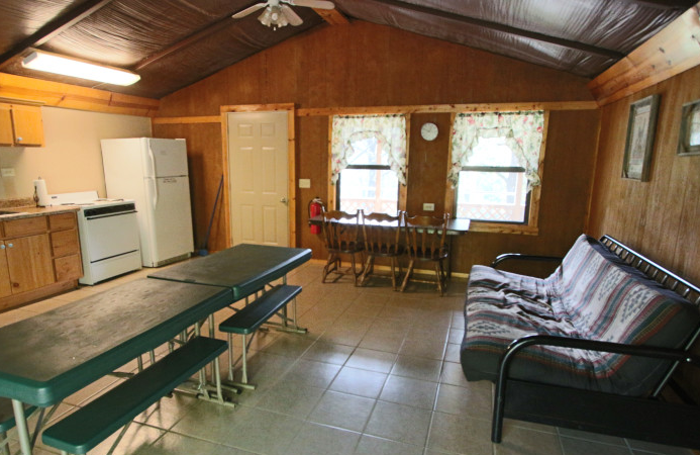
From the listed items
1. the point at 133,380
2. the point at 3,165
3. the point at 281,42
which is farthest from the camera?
the point at 281,42

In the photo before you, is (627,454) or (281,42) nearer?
(627,454)

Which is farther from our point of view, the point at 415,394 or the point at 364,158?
the point at 364,158

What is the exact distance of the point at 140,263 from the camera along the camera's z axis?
5065mm

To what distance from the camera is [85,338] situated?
159 cm

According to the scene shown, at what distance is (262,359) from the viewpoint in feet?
9.46

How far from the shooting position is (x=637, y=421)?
1.91 meters

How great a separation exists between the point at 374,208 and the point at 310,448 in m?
3.51

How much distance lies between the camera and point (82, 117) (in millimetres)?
4881

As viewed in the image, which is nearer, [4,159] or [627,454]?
[627,454]

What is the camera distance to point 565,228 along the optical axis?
179 inches

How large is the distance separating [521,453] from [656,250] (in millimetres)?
1594

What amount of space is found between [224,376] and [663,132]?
3.29 metres

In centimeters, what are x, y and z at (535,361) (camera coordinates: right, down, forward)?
(93, 67, 204)

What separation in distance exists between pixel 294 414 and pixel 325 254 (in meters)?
3.31

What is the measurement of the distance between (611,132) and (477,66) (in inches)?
60.2

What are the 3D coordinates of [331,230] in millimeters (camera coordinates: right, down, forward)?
(-218, 33, 4715)

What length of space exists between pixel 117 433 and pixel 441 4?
380 cm

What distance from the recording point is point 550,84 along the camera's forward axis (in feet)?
14.4

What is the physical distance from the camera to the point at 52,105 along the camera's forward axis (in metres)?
4.48

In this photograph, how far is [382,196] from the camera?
514 cm

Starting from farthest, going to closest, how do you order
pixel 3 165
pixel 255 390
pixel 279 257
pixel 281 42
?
pixel 281 42, pixel 3 165, pixel 279 257, pixel 255 390

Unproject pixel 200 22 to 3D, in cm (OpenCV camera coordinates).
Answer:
(-157, -213, 423)
